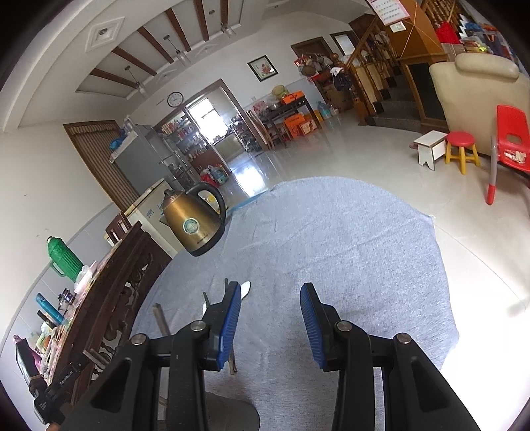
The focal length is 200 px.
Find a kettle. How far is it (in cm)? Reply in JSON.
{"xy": [194, 222], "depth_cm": 59.9}
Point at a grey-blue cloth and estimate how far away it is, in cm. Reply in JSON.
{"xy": [368, 252], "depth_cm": 30.0}
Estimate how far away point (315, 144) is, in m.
2.860
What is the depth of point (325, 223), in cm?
41.5
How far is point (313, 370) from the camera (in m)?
0.210
